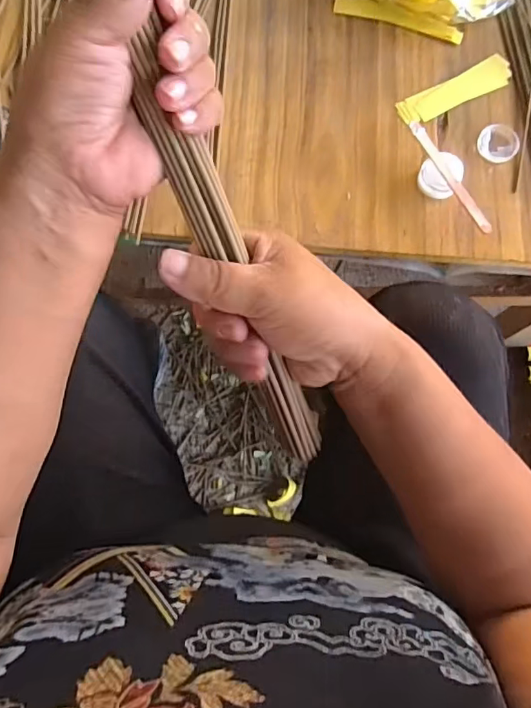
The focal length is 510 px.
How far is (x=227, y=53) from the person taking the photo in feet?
1.553

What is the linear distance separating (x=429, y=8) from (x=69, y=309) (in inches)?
18.62

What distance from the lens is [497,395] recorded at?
15.88 inches

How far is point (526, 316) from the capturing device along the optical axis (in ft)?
2.203

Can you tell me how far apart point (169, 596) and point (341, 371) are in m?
0.131

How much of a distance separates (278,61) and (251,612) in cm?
46.9

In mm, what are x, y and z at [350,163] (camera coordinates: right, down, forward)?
(80, -180, 454)

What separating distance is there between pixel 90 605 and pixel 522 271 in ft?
1.352

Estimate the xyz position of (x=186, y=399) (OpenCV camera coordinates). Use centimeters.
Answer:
(-12.4, 6.8, 84.2)

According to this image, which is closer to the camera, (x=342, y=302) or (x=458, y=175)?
(x=342, y=302)

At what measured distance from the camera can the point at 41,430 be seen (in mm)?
282

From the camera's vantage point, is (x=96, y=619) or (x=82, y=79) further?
(x=96, y=619)

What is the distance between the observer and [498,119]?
46.1cm

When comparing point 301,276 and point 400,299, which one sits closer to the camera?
point 301,276

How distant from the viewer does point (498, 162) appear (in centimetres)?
45.2

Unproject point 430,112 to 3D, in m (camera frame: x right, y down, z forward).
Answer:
(0.162, -0.237, 0.464)

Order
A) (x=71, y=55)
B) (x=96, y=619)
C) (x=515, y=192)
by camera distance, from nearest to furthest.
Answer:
(x=71, y=55) → (x=96, y=619) → (x=515, y=192)

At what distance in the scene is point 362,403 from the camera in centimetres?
28.0

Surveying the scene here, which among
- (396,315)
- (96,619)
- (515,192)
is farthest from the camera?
(515,192)

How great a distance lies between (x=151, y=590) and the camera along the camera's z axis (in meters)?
0.245

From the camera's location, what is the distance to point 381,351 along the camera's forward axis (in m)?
0.257

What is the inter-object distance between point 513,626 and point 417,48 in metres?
0.499

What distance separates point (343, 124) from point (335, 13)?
137 mm
